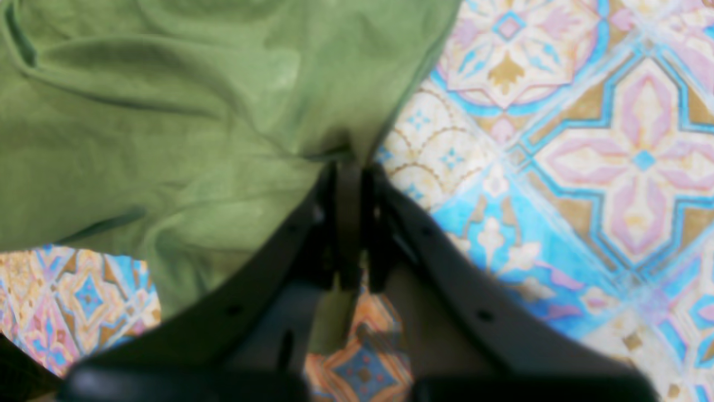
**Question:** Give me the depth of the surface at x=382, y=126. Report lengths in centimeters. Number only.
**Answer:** 15.1

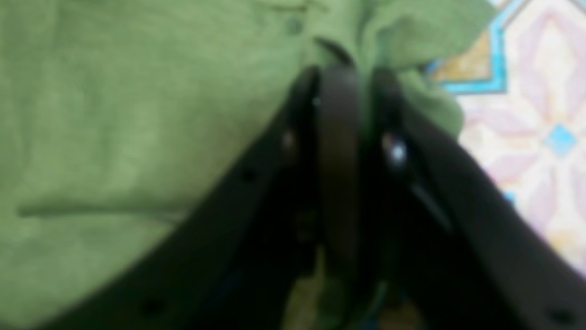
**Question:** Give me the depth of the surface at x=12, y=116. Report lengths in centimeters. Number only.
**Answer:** 15.3

